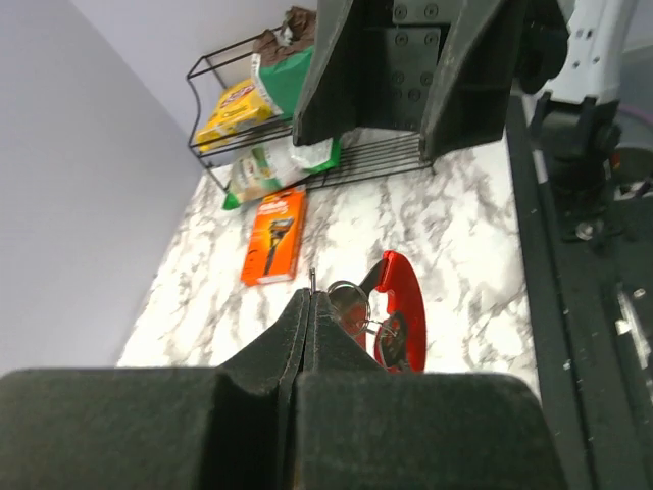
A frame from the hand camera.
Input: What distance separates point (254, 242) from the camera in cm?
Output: 74.3
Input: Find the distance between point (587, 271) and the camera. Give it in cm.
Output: 48.1
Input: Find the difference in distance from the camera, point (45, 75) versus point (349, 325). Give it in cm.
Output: 53.3
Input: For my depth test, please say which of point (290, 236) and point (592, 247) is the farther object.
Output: point (290, 236)
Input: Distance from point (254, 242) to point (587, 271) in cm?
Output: 52.4
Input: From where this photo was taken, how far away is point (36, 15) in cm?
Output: 69.5
